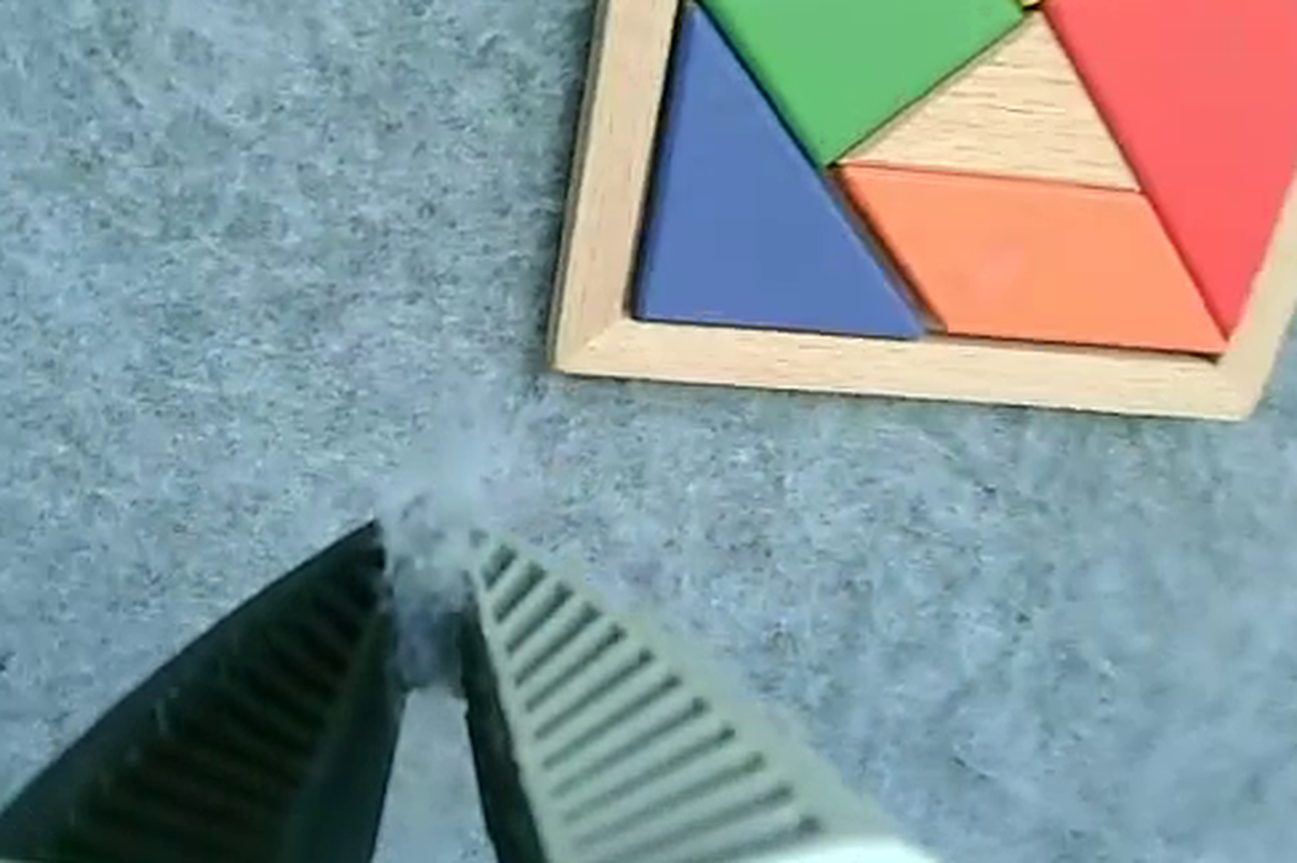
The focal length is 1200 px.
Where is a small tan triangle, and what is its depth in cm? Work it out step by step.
Position in the image: (1016, 115)
Endpoints: (990, 173), (1004, 38)
Apparent span = sqrt((1004 - 990)^2 + (173 - 38)^2) = 136 px
True span: about 2.0 cm
Depth = focal length * true span / apparent span = 1200 * 2.0 / 136 = 17.6 cm
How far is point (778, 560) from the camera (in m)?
0.22
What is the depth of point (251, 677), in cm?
10.3
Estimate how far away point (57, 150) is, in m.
0.18
